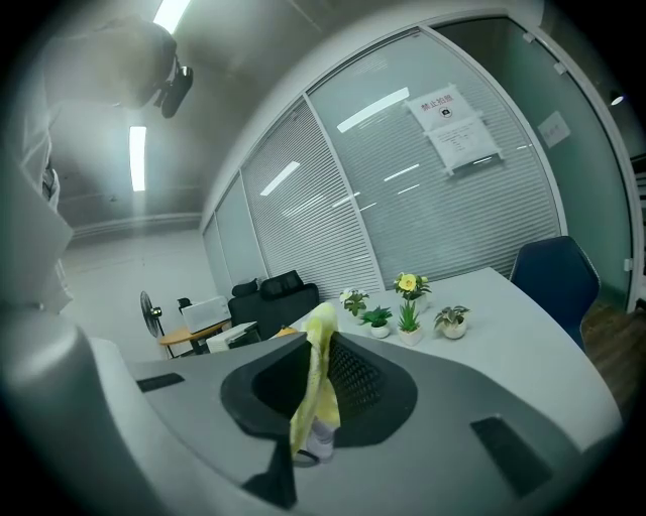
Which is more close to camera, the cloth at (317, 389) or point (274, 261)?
It looks like the cloth at (317, 389) is nearer.
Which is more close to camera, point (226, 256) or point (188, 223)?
It looks like point (226, 256) is nearer.
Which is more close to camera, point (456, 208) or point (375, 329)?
It looks like point (375, 329) is nearer.
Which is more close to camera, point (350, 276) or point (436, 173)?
It looks like point (436, 173) is nearer.
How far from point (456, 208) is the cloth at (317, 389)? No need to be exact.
approx 92 cm
